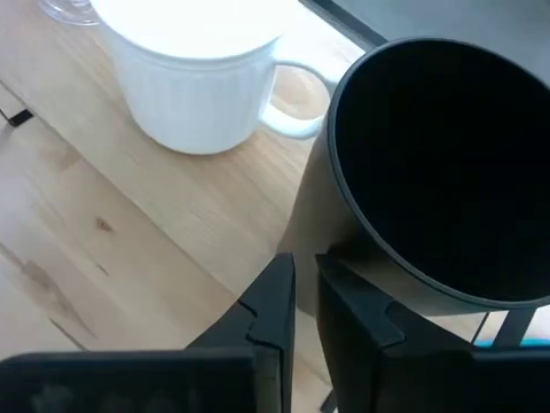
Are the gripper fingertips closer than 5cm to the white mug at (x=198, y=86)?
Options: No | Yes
No
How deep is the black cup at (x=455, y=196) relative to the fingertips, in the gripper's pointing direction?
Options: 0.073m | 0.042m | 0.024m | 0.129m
0.042m
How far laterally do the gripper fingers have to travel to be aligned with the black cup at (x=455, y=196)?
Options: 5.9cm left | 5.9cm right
5.9cm right
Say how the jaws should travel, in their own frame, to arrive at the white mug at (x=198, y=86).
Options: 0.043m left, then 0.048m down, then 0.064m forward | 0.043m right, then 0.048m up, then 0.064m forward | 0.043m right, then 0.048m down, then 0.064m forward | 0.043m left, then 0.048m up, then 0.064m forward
0.043m left, then 0.048m up, then 0.064m forward
